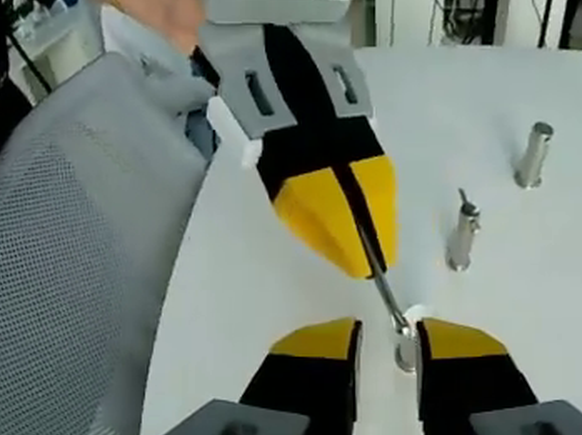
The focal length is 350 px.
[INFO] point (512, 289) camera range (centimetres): 21.8
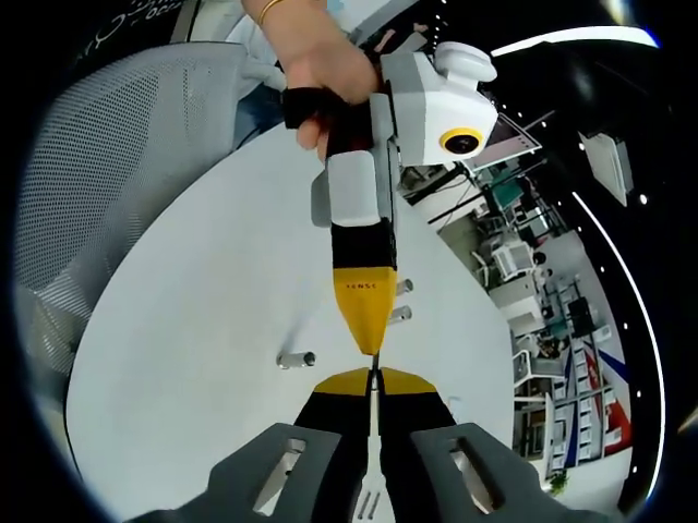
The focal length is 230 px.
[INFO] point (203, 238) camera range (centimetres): 21.2
